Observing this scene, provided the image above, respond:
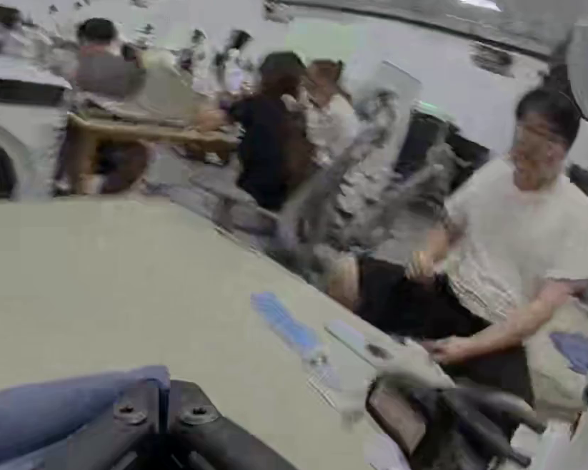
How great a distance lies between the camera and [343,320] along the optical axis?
2.544 feet

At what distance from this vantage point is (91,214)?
782mm

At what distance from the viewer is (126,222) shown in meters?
0.81

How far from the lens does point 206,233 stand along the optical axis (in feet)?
3.00

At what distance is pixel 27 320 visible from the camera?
426 millimetres

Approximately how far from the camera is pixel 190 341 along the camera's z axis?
1.786 ft

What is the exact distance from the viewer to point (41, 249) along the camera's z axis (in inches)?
22.66

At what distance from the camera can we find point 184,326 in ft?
1.86

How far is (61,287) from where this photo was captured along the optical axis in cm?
51.6
